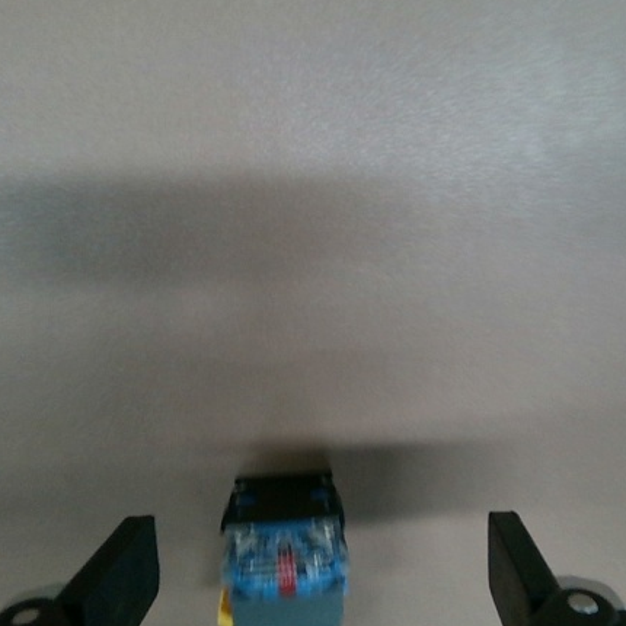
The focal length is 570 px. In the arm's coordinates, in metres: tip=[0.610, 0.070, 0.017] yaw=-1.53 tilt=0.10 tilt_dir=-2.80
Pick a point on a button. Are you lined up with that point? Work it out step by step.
Button: at (286, 569)
Going straight down, the gripper lands at: (323, 523)
Offset right in the image ~ -0.009 m
Offset up in the image ~ -0.004 m
Image right, in the arm's axes = (cos(yaw), sin(yaw)) = (cos(-1.53), sin(-1.53)) = (0.041, -0.999)
Image up, in the arm's axes = (-sin(yaw), cos(yaw)) = (0.999, 0.041)
Move = offset right * image right + offset up * image up = -0.009 * (0.041, -0.999) + (-0.004) * (0.999, 0.041) = (-0.004, 0.009) m
Goal = tip + move = (0.610, 0.070) + (-0.004, 0.009) = (0.606, 0.079) m
Distance to move = sqrt((-0.004)**2 + 0.009**2) = 0.010 m
Lined up (within 0.02 m)? 0.010 < 0.02, so yes
